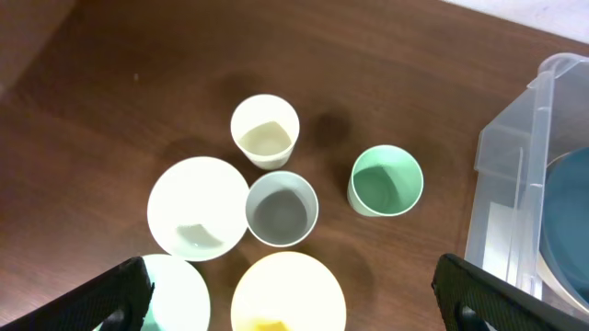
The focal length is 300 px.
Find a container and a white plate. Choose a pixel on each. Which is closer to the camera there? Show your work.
Container: at (538, 130), depth ~ 28.2 cm
White plate: at (197, 221), depth ~ 38.7 cm
Depths: 28.2 < 38.7
Answer: container
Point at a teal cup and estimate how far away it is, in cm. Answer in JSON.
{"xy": [385, 185], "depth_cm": 39.4}
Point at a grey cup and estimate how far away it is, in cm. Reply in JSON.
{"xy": [282, 203], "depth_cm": 38.7}
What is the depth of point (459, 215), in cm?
39.3
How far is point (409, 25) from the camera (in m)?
0.487
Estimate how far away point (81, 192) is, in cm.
39.8
